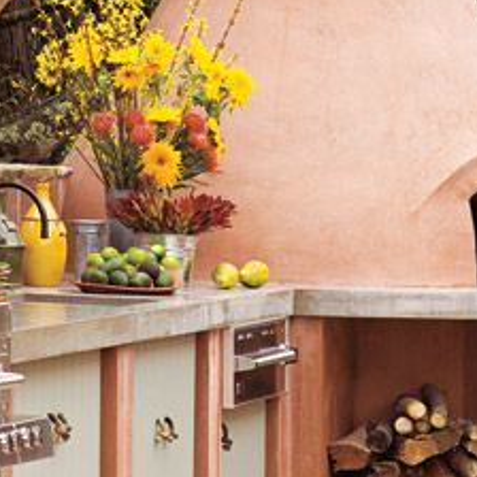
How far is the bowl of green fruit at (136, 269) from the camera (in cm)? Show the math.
Endpoints: (81, 272), (182, 272)
True size ≈ 34.0 cm
Size in the image = 182 - 81 = 101 px
Focal length ≈ 2420 px
Distance from the camera = focal length · true size / size in the image = 2420 · 34.0 / 101 = 814.7 cm
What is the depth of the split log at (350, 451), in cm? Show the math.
Endpoints: (359, 425), (359, 471)
True size ≈ 16.3 cm
Size in the image = 471 - 425 = 46 px
Distance from the camera = focal length · true size / size in the image = 2420 · 16.3 / 46 = 857.5 cm
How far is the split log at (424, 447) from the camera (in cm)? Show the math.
Endpoints: (396, 455), (460, 438)
True size ≈ 23.9 cm
Size in the image = √((460 - 396)² + (455 - 438)²) = 66 px
Distance from the camera = focal length · true size / size in the image = 2420 · 23.9 / 66 = 876.3 cm
